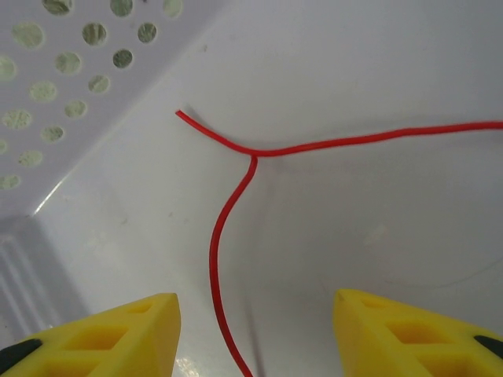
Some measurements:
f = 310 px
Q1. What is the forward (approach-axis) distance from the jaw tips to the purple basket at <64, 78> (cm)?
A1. About 6.0 centimeters.

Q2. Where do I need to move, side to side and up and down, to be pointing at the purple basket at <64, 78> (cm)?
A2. Slide 7.7 centimeters left and 6.0 centimeters up.

